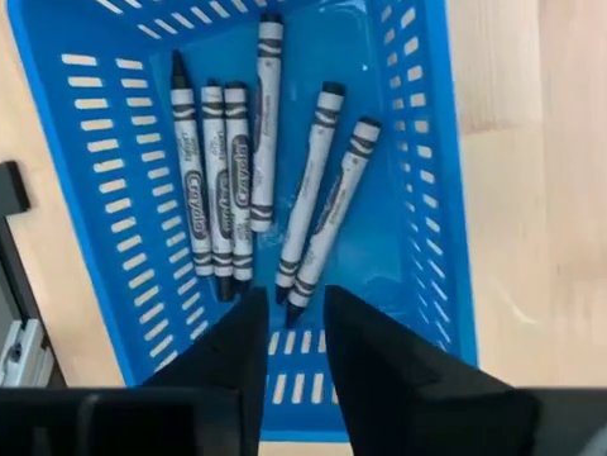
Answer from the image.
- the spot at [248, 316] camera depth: 84 millimeters
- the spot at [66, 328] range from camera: 207 millimeters
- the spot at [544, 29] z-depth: 139 millimeters
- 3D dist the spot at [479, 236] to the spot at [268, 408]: 99 millimeters
